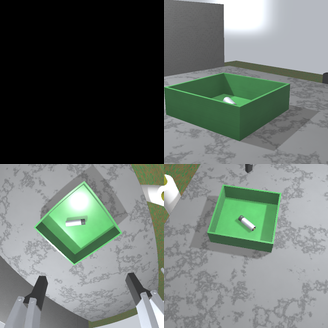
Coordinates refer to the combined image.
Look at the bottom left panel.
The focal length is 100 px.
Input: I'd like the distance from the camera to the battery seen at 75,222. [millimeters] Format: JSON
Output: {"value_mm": 354}
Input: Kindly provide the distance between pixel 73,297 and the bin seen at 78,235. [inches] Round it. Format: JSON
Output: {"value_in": 18}
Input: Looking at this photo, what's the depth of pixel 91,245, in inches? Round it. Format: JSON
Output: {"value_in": 16}
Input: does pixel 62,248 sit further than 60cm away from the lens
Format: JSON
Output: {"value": false}
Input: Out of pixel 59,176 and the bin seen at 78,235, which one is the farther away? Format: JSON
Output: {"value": "bin seen at 78,235"}
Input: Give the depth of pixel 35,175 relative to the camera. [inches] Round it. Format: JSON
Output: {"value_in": 11}
